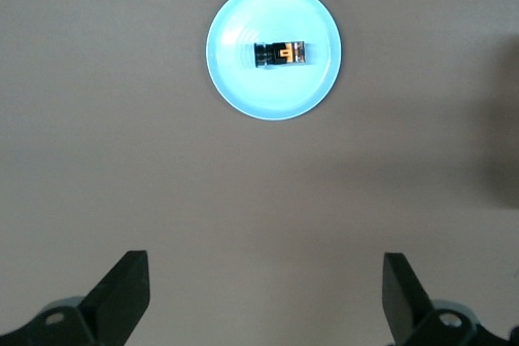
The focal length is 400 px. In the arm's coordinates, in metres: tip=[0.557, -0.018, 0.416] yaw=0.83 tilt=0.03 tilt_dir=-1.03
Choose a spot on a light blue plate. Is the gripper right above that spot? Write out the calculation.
Light blue plate: at (268, 13)
Spot straight below the gripper: (286, 132)
Error right in the picture ≈ -0.022 m
Error up in the picture ≈ 0.167 m
Picture right, in the arm's axes = (cos(yaw), sin(yaw)) = (cos(0.83), sin(0.83)) = (0.675, 0.738)
Picture up, in the arm's axes = (-sin(yaw), cos(yaw)) = (-0.738, 0.675)
Move = error right · picture right + error up · picture up = -0.022 · (0.675, 0.738) + 0.167 · (-0.738, 0.675) = (-0.138, 0.096) m
Goal = tip + move = (0.557, -0.018) + (-0.138, 0.096) = (0.419, 0.078) m
Distance to move = √((-0.138)² + 0.096²) = 0.168 m
Lined up (within 0.02 m)? 0.168 ≥ 0.02, so no
